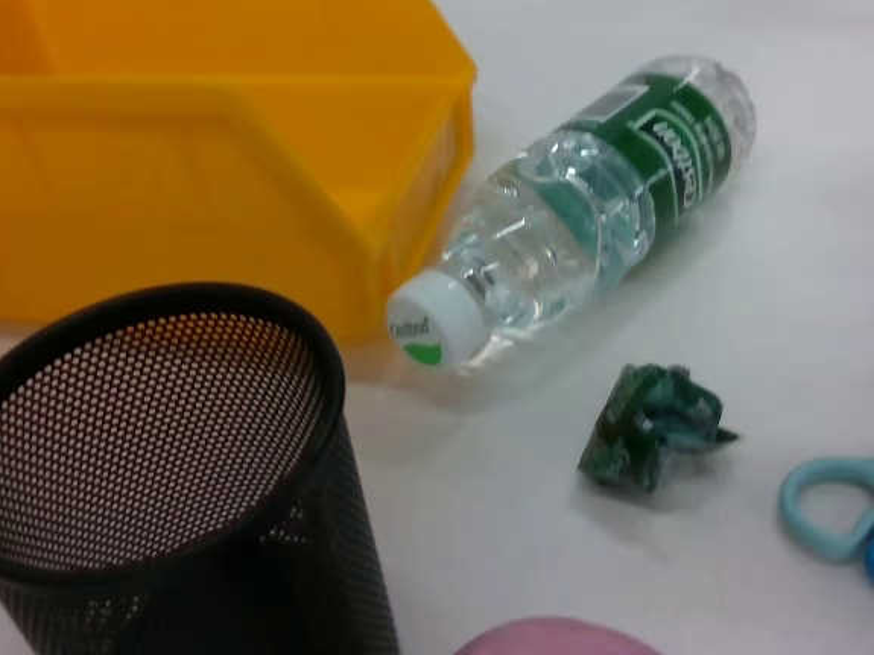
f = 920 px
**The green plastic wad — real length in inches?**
1.7 inches

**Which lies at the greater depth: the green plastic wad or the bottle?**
the bottle

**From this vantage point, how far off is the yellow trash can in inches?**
11.8 inches

